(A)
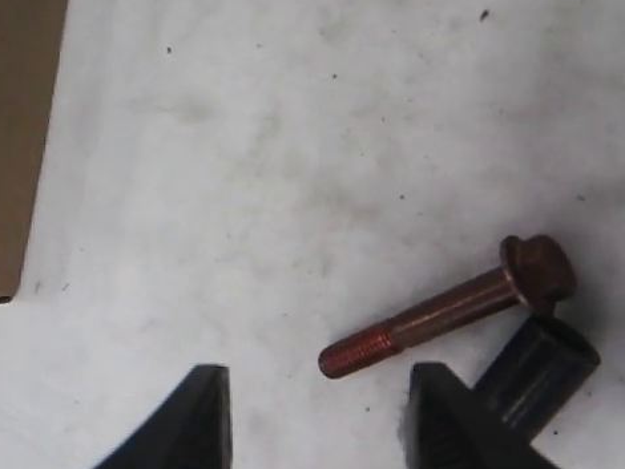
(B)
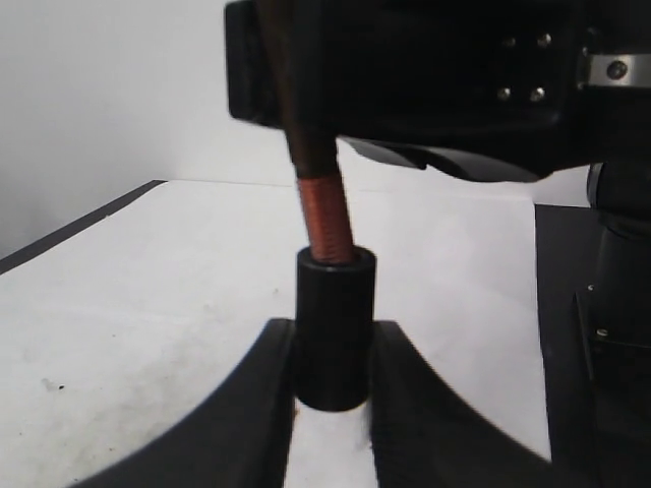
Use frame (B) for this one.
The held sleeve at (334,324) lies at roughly 103 millimetres from the camera.
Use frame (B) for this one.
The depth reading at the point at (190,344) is 449 millimetres.
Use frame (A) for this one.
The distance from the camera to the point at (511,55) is 162 millimetres.
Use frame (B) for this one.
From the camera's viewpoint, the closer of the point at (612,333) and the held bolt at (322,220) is the held bolt at (322,220).
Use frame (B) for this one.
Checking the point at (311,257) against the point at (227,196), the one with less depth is the point at (311,257).
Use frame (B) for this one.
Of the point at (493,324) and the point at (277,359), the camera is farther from the point at (493,324).
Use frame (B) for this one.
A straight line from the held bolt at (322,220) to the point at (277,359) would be 28 millimetres long.
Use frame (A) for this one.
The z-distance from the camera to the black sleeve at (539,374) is 148 millimetres.
